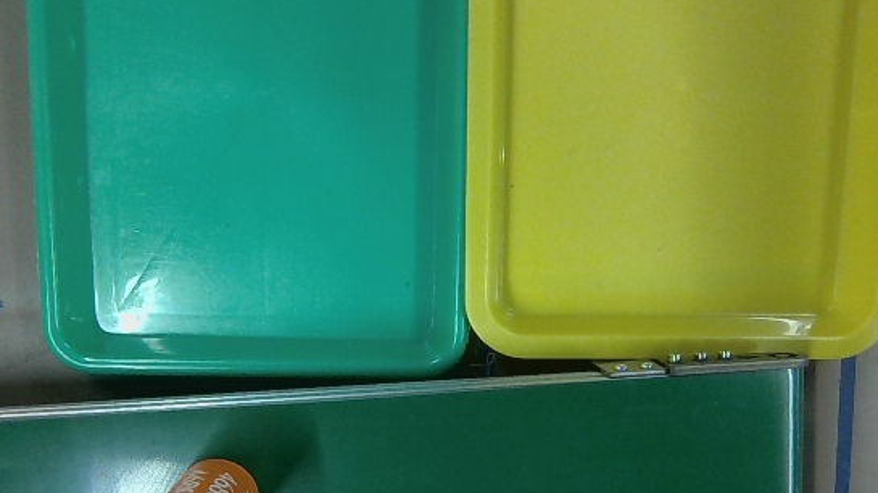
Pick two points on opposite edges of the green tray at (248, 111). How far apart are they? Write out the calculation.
Real span ≈ 24.9 cm
Edge pixels: (36, 162), (463, 162)
Span in pixels = 463 - 36 = 427 px
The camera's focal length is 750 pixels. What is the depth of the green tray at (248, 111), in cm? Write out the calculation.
Distance from the camera = focal length × real span / span in pixels = 750 × 24.9 / 427 = 43.7 cm
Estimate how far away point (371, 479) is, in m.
0.42
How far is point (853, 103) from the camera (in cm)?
45.9
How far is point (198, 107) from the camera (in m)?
0.45
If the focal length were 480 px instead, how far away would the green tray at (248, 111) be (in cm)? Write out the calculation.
Distance from the camera = focal length × real span / span in pixels = 480 × 24.9 / 427 = 28.0 cm
